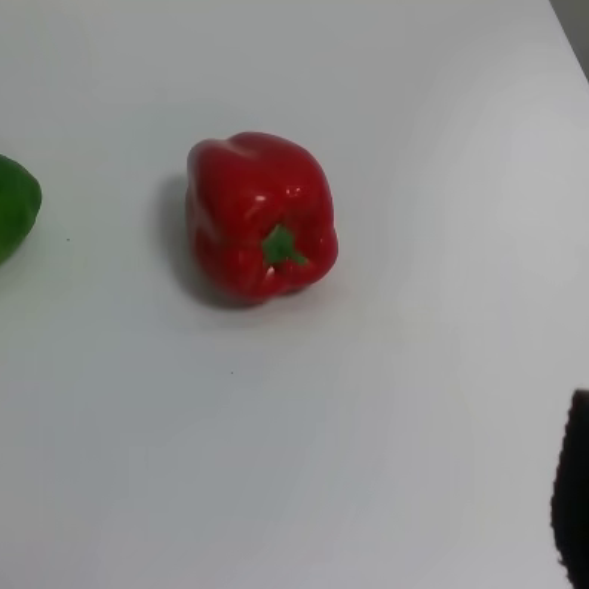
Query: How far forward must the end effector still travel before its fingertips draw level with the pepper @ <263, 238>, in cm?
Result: Moving straight along its axis, the tool tip reaches the level of the pepper @ <263, 238> after 29.0 centimetres.
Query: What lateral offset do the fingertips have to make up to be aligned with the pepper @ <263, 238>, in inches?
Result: The left/right gap between the gripper fingers and the pepper @ <263, 238> measures 0.8 inches right.
